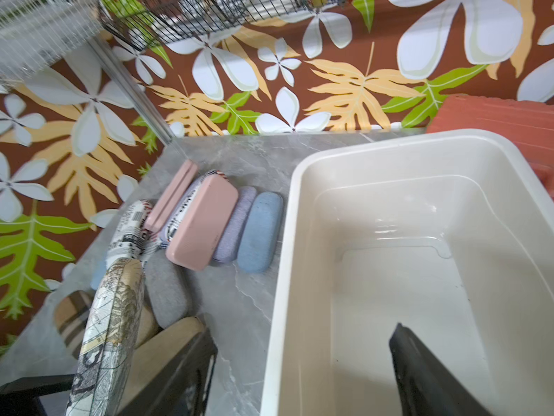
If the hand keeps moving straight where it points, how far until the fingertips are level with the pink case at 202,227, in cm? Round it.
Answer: Around 30 cm to go.
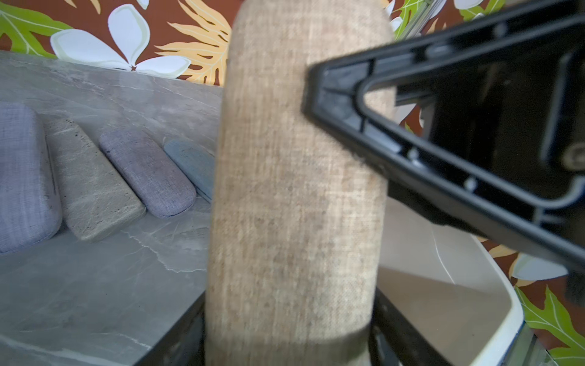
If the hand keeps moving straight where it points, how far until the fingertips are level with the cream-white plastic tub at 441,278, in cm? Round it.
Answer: Around 14 cm to go.
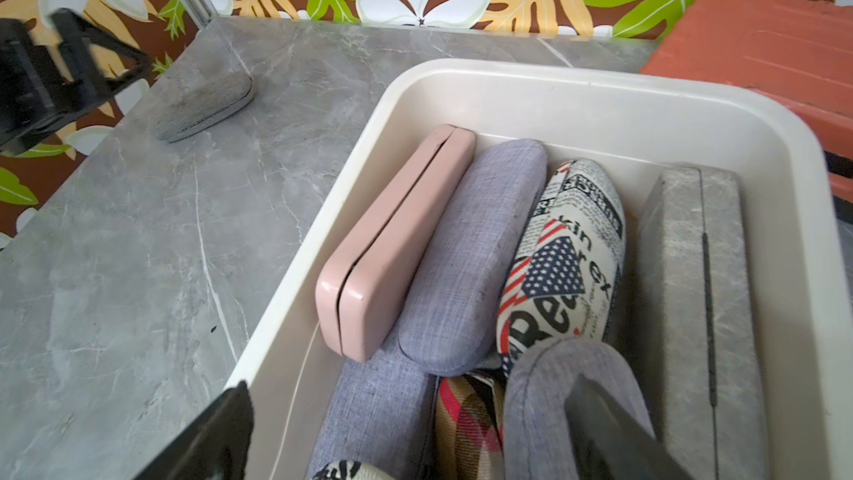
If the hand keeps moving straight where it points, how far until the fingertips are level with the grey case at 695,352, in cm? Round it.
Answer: Around 6 cm to go.
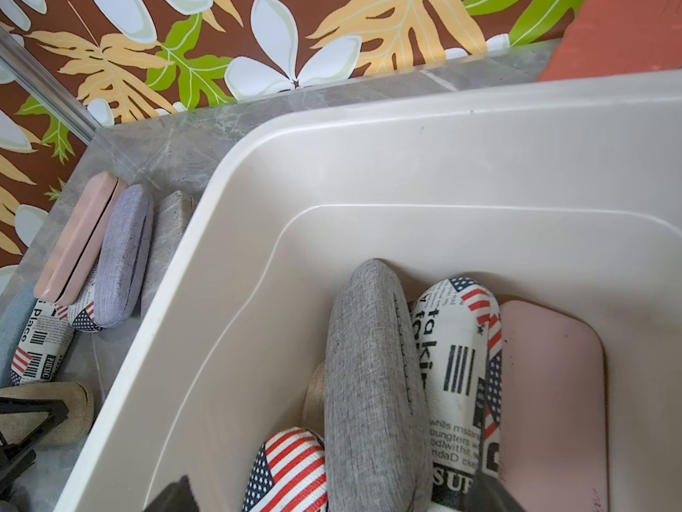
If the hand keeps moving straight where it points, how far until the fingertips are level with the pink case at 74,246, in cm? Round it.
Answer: Around 34 cm to go.
